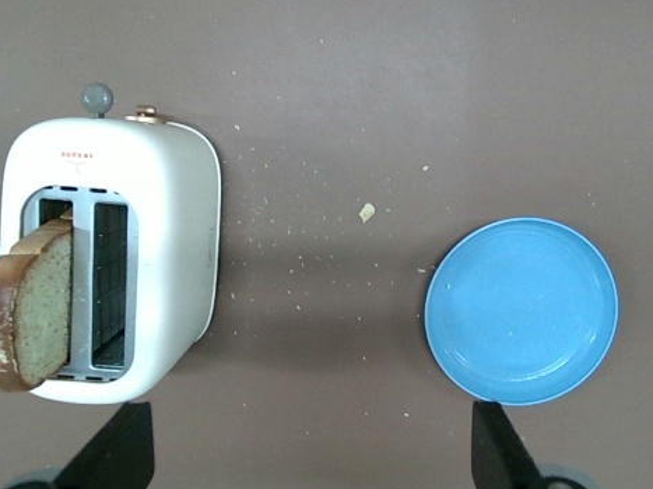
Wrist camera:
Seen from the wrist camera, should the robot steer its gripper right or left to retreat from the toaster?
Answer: right
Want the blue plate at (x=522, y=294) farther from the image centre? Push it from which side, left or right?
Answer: left
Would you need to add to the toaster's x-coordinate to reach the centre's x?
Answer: yes
